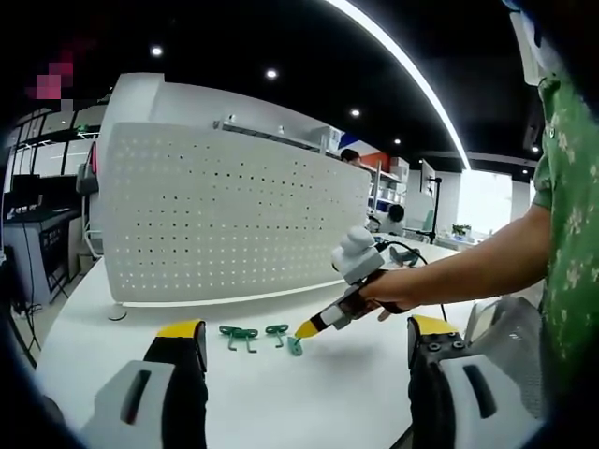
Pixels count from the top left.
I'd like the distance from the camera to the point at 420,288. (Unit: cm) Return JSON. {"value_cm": 21.5}
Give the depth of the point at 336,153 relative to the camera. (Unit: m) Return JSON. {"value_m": 3.007}
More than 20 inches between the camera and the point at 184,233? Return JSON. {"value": false}
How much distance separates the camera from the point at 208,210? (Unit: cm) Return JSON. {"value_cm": 35.6}
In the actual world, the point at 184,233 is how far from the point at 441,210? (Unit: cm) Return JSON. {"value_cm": 607.2}
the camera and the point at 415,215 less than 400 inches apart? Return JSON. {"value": true}
